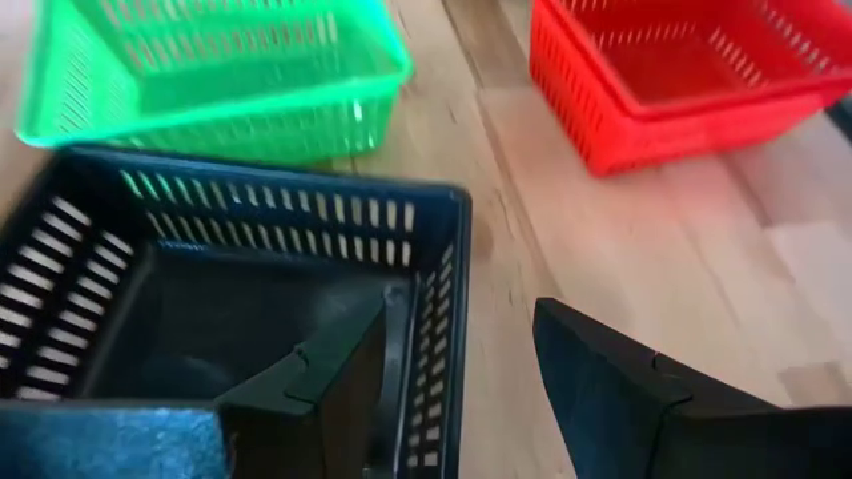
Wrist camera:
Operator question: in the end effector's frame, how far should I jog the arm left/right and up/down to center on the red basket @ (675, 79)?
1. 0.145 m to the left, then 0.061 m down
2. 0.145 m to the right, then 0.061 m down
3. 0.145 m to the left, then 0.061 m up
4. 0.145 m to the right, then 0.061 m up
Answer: 4.
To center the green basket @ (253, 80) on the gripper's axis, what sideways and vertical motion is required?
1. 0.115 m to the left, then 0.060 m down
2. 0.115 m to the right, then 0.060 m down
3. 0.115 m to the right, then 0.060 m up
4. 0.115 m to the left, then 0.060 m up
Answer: 4.
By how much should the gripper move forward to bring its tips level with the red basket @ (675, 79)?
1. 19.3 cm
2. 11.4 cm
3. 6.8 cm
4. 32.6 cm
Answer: 1.
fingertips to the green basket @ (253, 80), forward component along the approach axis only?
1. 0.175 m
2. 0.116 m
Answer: 1.
